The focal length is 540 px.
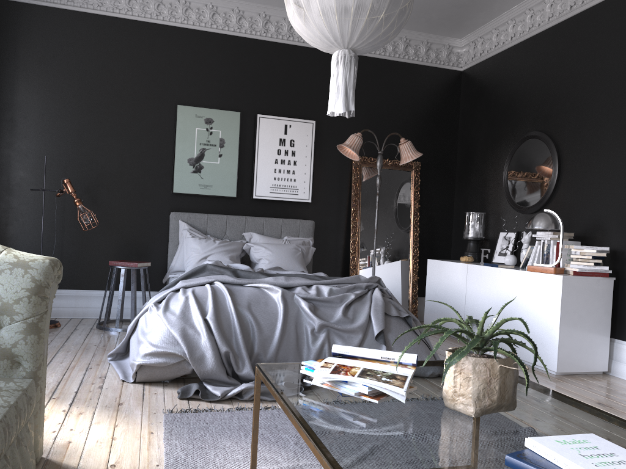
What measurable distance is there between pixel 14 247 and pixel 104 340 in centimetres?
186

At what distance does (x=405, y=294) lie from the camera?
728 cm

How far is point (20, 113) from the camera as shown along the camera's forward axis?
19.9ft

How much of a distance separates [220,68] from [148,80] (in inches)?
34.5

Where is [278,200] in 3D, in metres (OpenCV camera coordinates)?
(-0.44, -0.57, 6.87)

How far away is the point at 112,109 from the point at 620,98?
535 centimetres

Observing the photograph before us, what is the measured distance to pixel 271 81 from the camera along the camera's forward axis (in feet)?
22.5

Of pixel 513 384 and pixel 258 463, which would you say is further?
pixel 258 463

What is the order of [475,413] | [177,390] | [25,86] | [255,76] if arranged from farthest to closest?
[255,76], [25,86], [177,390], [475,413]

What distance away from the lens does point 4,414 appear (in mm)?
1948

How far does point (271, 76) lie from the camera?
269 inches

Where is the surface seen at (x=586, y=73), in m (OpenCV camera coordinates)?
(2.72, -1.71, 5.39)

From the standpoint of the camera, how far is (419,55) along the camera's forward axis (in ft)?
24.1

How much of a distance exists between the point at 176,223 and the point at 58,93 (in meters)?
1.95

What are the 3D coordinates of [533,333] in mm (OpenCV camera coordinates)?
(2028, 809, 4988)

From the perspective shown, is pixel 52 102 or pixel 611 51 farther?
pixel 52 102

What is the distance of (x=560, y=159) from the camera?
567 centimetres

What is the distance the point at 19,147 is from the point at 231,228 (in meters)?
2.52

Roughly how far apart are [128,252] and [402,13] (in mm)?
4504

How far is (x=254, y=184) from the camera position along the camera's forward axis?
22.2 feet

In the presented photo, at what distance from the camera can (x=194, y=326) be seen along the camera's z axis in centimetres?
389

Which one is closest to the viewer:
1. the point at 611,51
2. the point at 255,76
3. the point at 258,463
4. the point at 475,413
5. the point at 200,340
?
the point at 475,413

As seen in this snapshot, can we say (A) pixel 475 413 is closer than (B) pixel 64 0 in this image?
Yes
